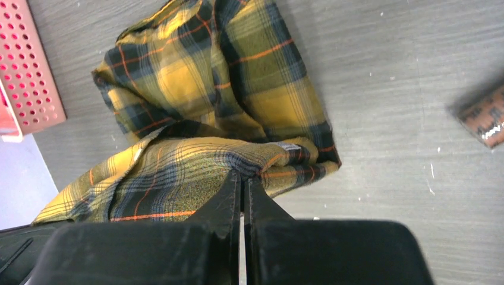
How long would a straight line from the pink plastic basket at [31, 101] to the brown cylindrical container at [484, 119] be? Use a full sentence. The pink plastic basket at [31, 101] and the brown cylindrical container at [484, 119] are 0.606 metres apart.
